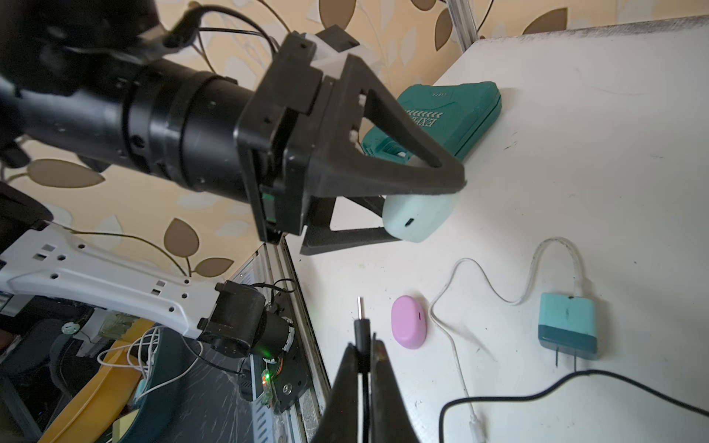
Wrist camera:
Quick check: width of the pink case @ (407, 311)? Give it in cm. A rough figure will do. 4
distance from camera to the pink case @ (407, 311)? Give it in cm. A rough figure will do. 32
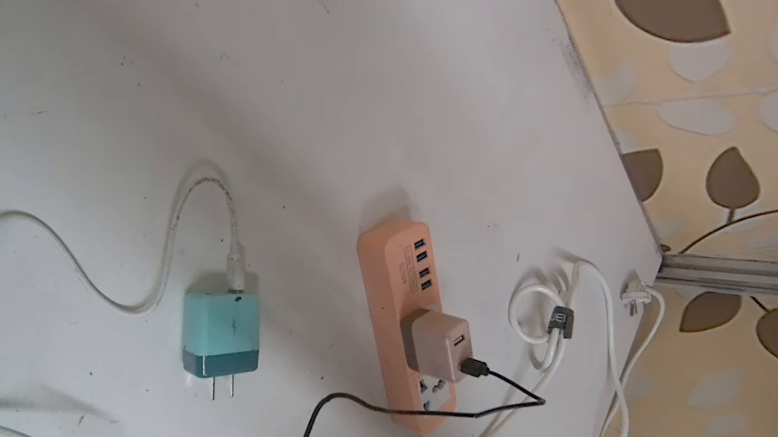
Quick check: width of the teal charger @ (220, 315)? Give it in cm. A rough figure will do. 4
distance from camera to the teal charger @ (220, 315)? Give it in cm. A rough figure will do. 30
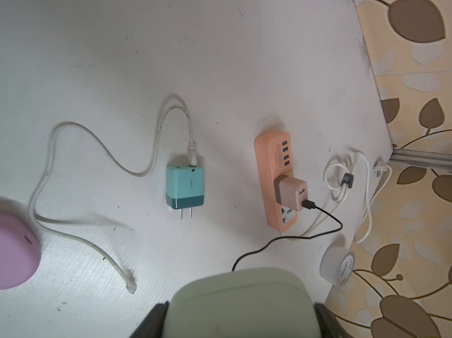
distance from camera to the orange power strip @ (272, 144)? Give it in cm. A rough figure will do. 32
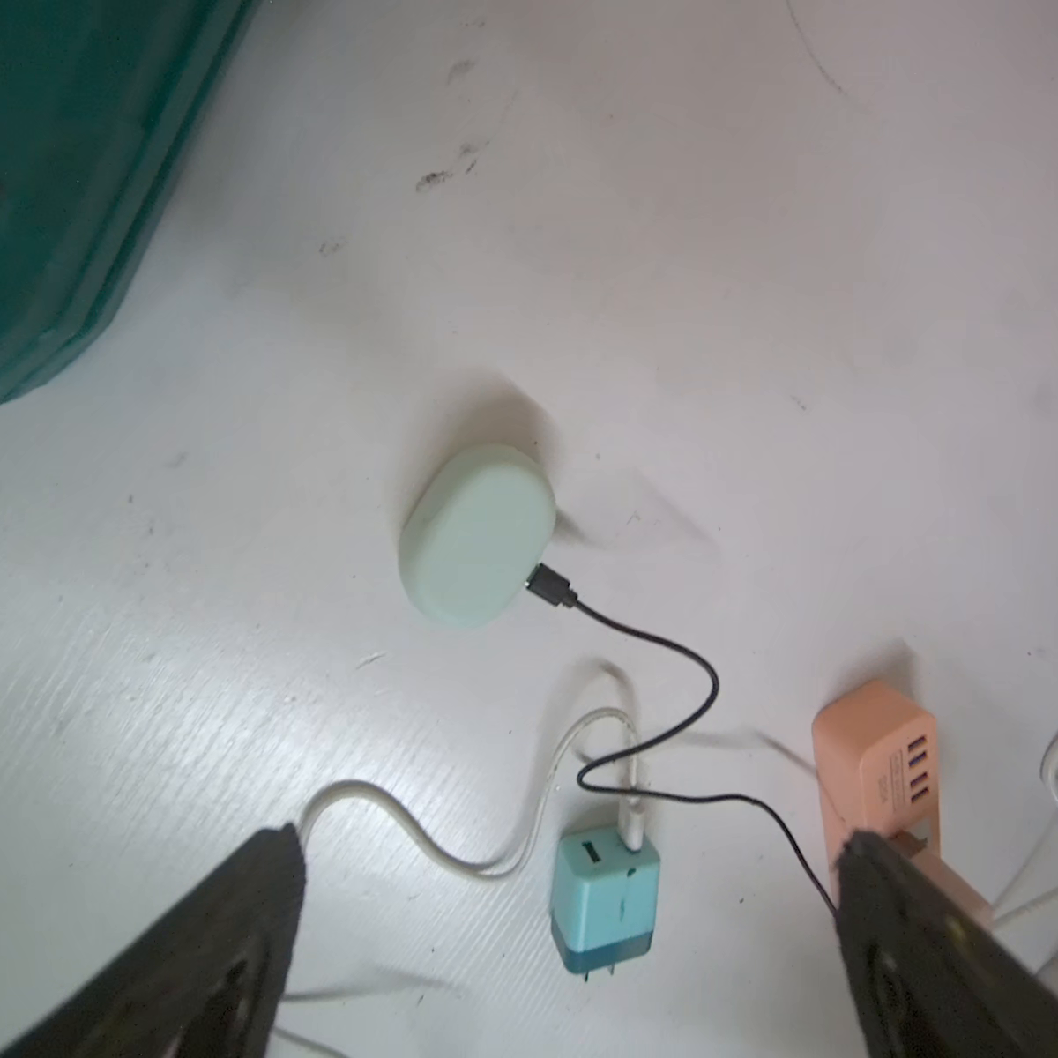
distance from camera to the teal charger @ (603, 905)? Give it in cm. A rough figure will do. 24
